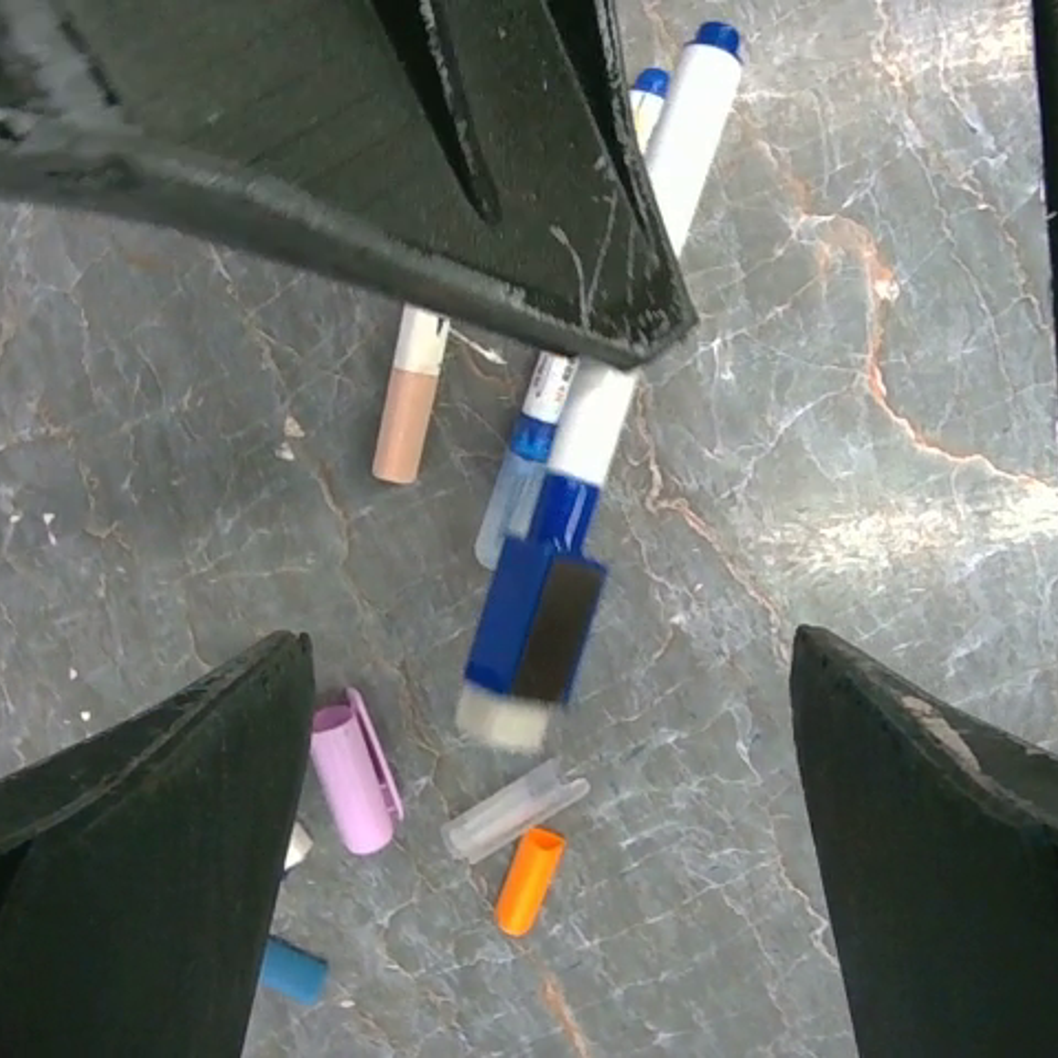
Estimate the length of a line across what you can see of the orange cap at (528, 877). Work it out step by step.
True span ≈ 3.3 cm
Edges: (508, 934), (547, 828)
Span in pixels = sqrt((547 - 508)^2 + (934 - 828)^2) = 113 px
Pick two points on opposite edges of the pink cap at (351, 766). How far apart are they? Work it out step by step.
True span ≈ 4.2 cm
Edges: (329, 707), (382, 847)
Span in pixels = sqrt((382 - 329)^2 + (847 - 707)^2) = 150 px
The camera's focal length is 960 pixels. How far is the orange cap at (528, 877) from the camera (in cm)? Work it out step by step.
Distance = focal length * true span / span in pixels = 960 * 3.3 / 113 = 28.0 cm
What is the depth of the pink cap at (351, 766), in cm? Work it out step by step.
Distance = focal length * true span / span in pixels = 960 * 4.2 / 150 = 26.9 cm
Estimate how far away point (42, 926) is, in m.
0.070
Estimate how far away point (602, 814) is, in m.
0.284
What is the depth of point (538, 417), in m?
0.252
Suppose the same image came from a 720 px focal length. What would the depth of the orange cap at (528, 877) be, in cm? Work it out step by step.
Distance = focal length * true span / span in pixels = 720 * 3.3 / 113 = 21.0 cm
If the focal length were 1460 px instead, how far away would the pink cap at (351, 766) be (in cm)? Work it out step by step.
Distance = focal length * true span / span in pixels = 1460 * 4.2 / 150 = 40.9 cm
